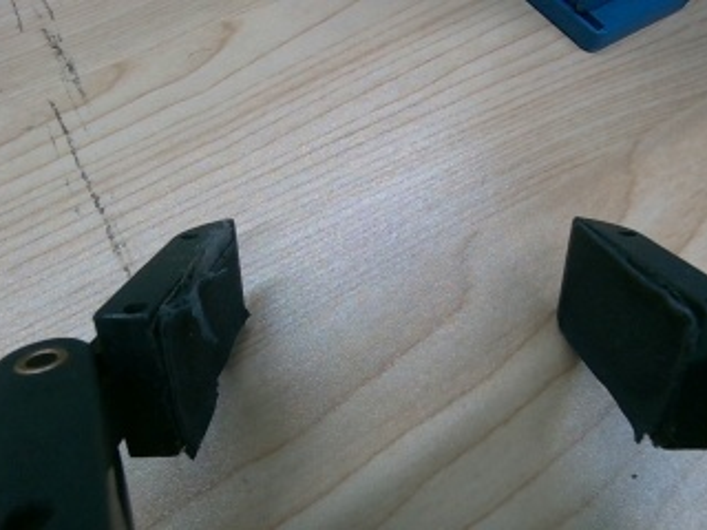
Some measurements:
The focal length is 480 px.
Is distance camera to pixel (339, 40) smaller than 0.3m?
Yes.

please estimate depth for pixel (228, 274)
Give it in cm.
About 8.8cm.

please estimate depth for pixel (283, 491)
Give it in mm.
About 91mm.

